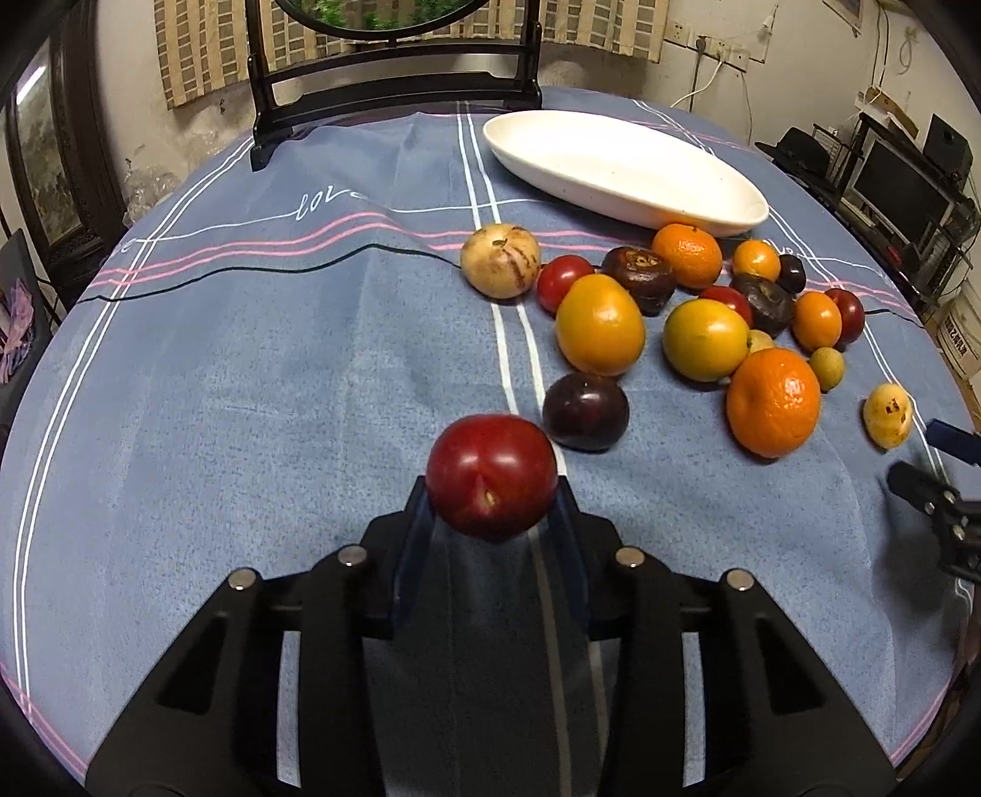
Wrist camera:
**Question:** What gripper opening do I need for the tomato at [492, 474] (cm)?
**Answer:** approx. 3.6 cm

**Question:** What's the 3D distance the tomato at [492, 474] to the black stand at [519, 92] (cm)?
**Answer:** approx. 49.1 cm

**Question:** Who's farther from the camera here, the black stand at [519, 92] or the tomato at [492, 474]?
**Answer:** the black stand

